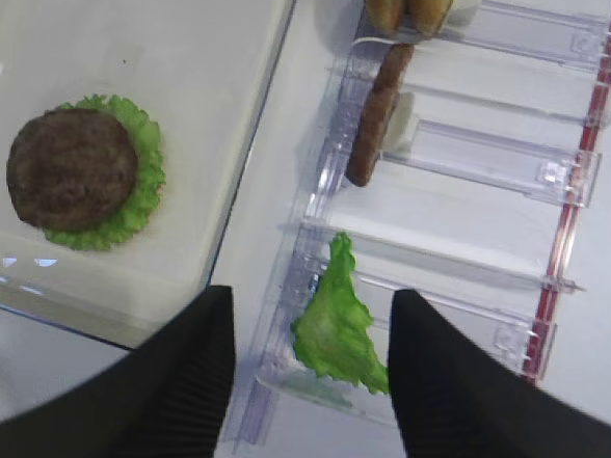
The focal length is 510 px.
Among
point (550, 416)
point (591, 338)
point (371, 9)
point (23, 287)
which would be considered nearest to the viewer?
point (550, 416)

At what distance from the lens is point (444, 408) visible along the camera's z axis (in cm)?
8.0

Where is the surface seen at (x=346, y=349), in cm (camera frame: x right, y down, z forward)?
(2.3, 6.6, 28.3)

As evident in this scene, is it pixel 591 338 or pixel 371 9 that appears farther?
pixel 591 338

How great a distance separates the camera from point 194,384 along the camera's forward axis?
8.9 centimetres

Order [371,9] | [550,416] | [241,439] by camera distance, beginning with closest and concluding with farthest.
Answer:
[550,416] → [371,9] → [241,439]

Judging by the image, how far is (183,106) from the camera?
382 millimetres

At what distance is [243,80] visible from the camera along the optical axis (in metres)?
0.38

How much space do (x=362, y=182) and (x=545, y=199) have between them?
0.450 feet

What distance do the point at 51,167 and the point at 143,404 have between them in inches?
12.87

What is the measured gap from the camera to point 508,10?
35.1 centimetres

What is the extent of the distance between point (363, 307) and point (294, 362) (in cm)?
12.0

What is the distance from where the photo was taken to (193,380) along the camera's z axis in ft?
0.29

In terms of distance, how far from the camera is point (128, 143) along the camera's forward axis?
360mm

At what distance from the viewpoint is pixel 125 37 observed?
0.39 m

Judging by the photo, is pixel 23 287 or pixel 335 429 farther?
pixel 23 287

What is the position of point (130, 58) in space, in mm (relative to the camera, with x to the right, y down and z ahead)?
(-135, -131, 392)

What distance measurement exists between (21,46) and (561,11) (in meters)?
0.41

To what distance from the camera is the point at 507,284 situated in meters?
0.34

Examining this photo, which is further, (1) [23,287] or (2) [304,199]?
(1) [23,287]

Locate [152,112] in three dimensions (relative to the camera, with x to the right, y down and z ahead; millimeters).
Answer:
(-116, -88, 386)

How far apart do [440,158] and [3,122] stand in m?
0.34

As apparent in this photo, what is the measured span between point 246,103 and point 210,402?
303 millimetres
